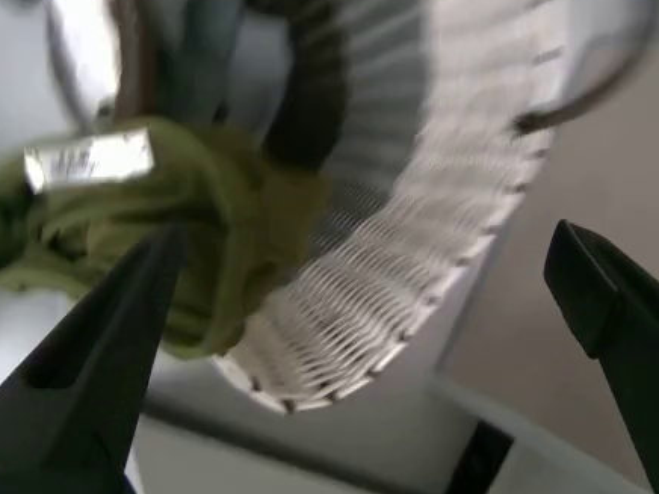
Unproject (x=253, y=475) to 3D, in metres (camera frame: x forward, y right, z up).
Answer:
(0.743, -0.118, -0.351)

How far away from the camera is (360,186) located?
51.9 cm

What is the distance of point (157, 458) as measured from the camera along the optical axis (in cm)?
65.9

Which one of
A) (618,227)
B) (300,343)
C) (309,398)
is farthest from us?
(618,227)

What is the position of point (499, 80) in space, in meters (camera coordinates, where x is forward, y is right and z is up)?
(0.389, 0.136, 0.133)

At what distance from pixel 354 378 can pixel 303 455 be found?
0.629 metres

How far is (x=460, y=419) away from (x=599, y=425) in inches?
15.70

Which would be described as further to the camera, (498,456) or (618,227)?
(498,456)

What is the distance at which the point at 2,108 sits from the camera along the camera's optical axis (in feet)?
1.886

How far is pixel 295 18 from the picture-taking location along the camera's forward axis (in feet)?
2.073

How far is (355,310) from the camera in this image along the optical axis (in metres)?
0.392

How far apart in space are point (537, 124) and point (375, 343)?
199mm

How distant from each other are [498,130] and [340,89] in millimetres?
264

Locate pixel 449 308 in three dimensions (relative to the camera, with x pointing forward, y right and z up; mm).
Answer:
(1008, 247, -127)

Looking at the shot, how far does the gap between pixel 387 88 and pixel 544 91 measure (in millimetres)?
205

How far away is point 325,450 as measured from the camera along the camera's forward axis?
92.7cm

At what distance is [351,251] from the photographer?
1.481 ft

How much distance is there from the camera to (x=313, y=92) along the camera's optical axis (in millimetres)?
641

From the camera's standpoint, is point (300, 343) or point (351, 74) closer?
point (300, 343)

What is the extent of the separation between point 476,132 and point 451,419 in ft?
2.839

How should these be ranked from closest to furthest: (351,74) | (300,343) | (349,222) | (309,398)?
1. (309,398)
2. (300,343)
3. (349,222)
4. (351,74)

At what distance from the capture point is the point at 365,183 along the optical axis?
1.697 feet

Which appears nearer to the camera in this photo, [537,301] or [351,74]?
[351,74]
